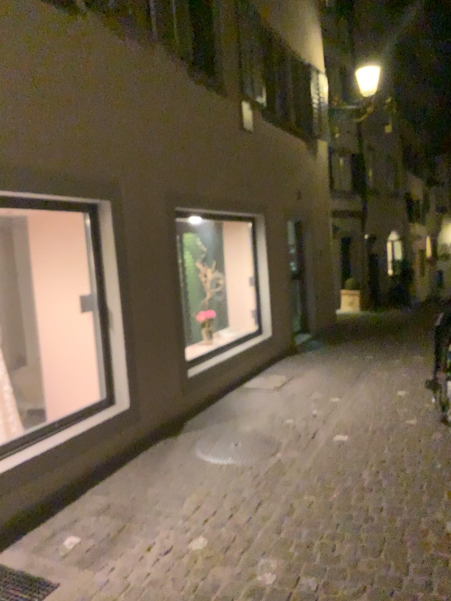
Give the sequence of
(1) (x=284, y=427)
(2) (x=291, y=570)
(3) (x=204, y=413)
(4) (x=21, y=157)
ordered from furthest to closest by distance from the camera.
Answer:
(3) (x=204, y=413), (1) (x=284, y=427), (4) (x=21, y=157), (2) (x=291, y=570)

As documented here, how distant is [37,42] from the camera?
134 inches

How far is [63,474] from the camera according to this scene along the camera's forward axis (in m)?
3.49

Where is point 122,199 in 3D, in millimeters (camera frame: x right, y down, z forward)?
(-857, -790, 4227)

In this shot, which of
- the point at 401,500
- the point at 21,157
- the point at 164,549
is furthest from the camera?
the point at 21,157

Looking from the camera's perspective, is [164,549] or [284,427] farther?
[284,427]

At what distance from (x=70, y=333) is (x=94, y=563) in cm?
207

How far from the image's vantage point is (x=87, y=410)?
402 cm

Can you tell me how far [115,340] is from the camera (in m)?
4.16

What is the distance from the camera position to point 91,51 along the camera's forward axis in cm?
392

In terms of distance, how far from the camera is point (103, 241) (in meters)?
4.12

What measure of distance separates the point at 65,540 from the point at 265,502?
119cm

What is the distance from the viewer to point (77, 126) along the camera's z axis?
3740mm

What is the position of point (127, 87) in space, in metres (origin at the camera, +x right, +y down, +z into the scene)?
(-0.84, -1.78, 4.34)

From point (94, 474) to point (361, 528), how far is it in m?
1.94

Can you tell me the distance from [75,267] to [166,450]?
169 cm

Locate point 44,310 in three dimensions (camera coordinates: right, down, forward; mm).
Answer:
(-1542, 137, 4328)

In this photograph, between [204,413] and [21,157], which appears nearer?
[21,157]

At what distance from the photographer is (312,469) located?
11.5 feet

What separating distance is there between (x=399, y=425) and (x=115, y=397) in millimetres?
2353

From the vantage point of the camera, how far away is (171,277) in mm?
4871

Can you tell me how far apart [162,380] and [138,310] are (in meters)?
0.73
